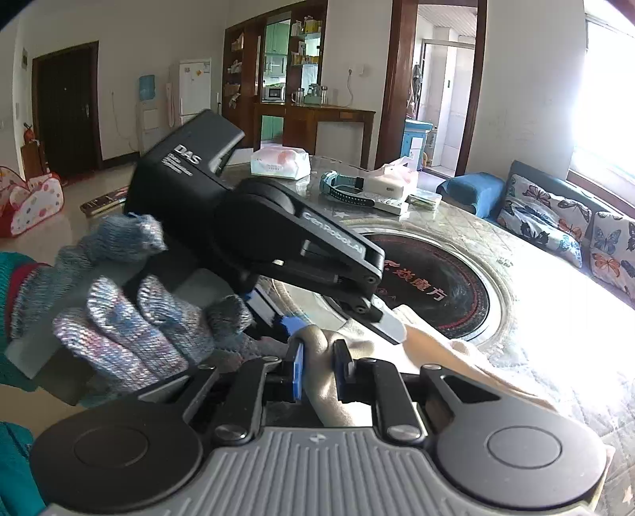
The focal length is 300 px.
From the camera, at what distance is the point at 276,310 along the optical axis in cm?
22.9

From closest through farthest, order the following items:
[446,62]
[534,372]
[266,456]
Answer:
[266,456] < [534,372] < [446,62]

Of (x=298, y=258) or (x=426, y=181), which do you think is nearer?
(x=298, y=258)

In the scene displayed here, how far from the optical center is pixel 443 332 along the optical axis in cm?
28.4

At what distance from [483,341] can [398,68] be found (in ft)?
8.517

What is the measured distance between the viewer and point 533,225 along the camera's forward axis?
1.316m

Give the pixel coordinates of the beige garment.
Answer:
[456, 353]

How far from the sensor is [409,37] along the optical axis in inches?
73.76

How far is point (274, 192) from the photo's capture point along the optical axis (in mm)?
133

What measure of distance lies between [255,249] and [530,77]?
230.8cm

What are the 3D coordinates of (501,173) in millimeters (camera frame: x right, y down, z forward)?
(1320, -743, 1734)

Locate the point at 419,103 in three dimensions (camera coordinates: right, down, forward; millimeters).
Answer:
(1478, -2502, 3567)

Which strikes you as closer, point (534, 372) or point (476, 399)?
point (476, 399)

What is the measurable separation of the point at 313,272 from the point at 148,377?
100mm

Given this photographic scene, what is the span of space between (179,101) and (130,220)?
4.375m

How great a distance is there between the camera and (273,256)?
0.482 ft

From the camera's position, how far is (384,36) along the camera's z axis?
75.22 inches

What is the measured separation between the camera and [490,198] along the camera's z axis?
142.7 cm
